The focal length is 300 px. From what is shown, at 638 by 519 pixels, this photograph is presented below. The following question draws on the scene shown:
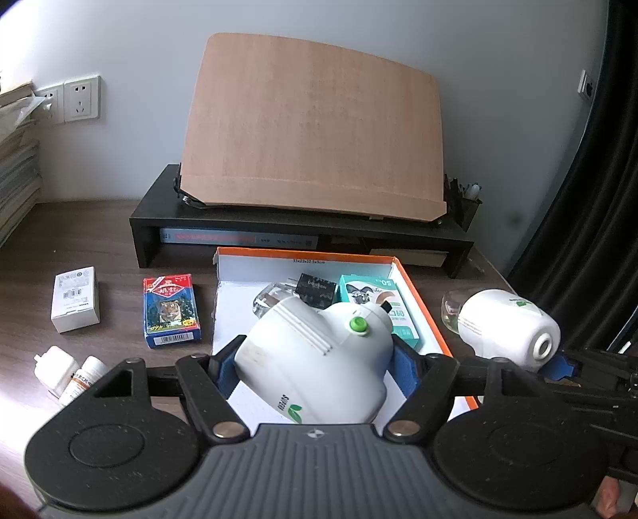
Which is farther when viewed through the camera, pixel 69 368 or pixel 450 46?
pixel 450 46

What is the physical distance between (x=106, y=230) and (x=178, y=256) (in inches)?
6.20

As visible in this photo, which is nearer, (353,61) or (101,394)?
(101,394)

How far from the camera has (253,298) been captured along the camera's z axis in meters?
0.344

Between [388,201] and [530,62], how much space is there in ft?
1.778

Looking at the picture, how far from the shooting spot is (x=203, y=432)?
0.060 m

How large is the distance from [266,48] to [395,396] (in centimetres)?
47.7

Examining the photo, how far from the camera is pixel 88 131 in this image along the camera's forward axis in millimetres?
383

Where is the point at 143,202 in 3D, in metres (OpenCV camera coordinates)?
(-0.226, -0.091, 0.331)

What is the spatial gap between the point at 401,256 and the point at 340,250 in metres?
0.096

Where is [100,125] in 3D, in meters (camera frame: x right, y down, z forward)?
(-0.397, -0.267, 0.384)

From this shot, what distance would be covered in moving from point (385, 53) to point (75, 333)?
614 mm

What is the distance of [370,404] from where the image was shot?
98 mm

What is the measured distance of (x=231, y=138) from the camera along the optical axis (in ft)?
1.140

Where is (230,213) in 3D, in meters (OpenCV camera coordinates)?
(-0.105, -0.071, 0.343)

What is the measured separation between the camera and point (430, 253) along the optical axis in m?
0.454

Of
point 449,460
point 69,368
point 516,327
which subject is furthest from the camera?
point 69,368

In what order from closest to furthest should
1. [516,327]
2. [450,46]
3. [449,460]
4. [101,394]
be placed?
1. [449,460]
2. [101,394]
3. [516,327]
4. [450,46]

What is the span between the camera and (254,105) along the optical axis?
13.76 inches

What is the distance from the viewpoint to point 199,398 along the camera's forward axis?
7.2 centimetres

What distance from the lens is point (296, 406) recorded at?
0.324 feet

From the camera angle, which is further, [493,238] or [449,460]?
[493,238]

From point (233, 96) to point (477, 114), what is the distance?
486mm
